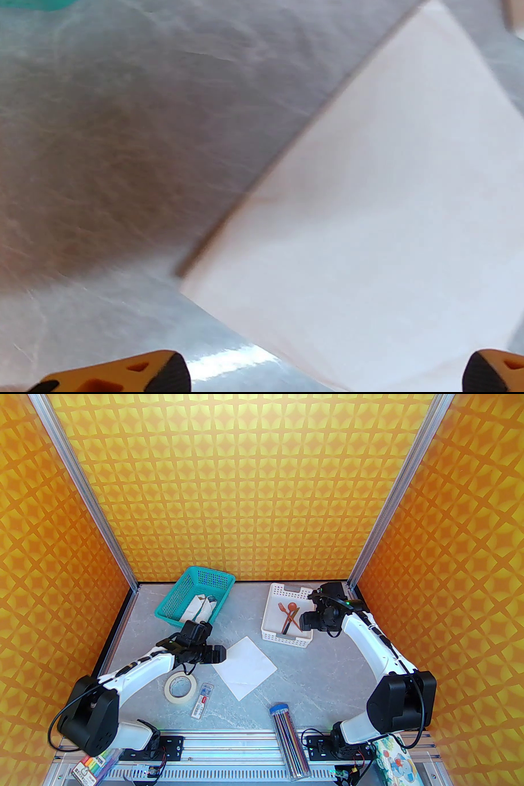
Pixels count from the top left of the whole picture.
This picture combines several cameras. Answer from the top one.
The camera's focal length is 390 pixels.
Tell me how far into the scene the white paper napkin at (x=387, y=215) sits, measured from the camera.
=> 7.3 in.
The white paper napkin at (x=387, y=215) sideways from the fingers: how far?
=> 1.7 in to the right.
